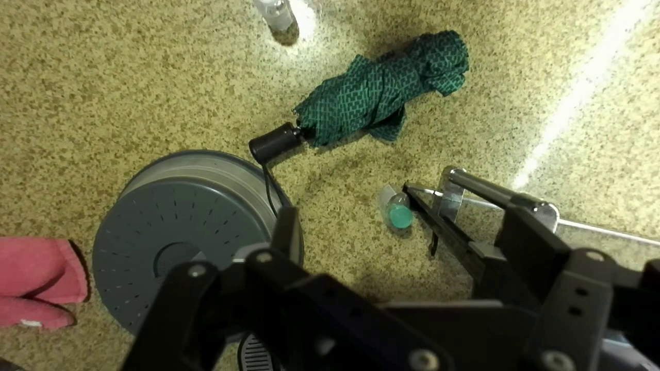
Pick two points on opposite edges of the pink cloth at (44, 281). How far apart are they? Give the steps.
Real size ≈ 12.4 cm
Endpoints: (44, 238), (44, 328)
Apparent size = 328 − 238 = 90 px
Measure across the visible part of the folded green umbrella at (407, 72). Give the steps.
Real size ≈ 20.6 cm
Endpoints: (312, 145), (459, 34)
Apparent size = √((459 − 312)² + (145 − 34)²) = 184 px
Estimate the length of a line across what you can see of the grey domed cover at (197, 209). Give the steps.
Real size ≈ 23.1 cm
Endpoints: (95, 281), (258, 168)
Apparent size = √((258 − 95)² + (281 − 168)²) = 198 px
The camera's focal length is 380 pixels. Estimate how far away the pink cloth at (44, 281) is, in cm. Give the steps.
Depth = focal length × real size / apparent size = 380 × 12.4 / 90 = 52.4 cm
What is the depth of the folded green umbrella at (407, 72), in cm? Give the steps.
Depth = focal length × real size / apparent size = 380 × 20.6 / 184 = 42.5 cm
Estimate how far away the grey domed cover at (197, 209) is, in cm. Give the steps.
Depth = focal length × real size / apparent size = 380 × 23.1 / 198 = 44.3 cm
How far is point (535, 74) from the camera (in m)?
0.472
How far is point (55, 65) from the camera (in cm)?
48.5
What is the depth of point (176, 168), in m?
0.456
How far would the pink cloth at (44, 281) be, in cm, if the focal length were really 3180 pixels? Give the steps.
Depth = focal length × real size / apparent size = 3180 × 12.4 / 90 = 438.1 cm
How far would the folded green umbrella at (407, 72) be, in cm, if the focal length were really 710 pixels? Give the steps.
Depth = focal length × real size / apparent size = 710 × 20.6 / 184 = 79.5 cm
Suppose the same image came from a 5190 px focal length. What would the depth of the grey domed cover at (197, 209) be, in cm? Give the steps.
Depth = focal length × real size / apparent size = 5190 × 23.1 / 198 = 605.5 cm
